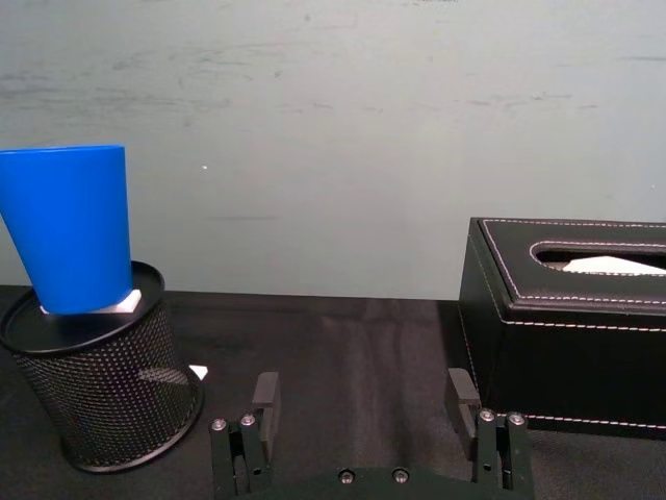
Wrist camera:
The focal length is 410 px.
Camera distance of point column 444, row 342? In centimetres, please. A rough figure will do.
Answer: around 34cm
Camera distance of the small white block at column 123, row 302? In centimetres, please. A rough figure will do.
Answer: around 22cm
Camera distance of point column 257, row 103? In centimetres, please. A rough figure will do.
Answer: around 60cm
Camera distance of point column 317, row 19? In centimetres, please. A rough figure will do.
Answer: around 54cm
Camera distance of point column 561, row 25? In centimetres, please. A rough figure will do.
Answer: around 52cm
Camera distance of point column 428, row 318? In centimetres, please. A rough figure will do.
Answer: around 36cm
